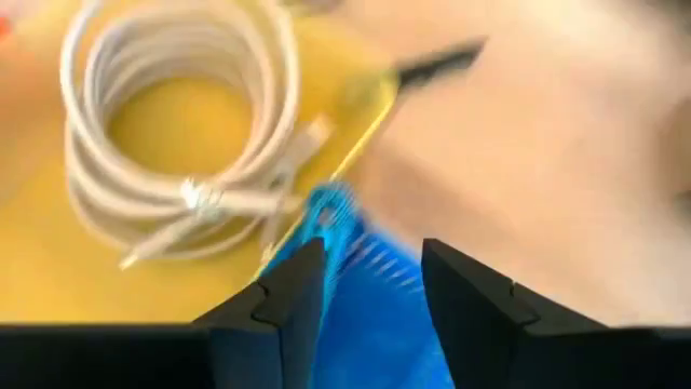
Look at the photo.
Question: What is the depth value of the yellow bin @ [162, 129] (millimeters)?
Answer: 244 millimeters.

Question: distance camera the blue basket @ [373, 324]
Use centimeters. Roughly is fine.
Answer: 22 centimeters.

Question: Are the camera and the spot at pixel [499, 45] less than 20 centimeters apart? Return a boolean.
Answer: False

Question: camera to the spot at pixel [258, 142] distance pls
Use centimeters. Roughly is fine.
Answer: 20 centimeters.

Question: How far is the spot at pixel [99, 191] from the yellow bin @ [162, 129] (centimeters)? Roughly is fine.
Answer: 6 centimeters.

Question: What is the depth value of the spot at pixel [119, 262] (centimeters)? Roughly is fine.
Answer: 22 centimeters.

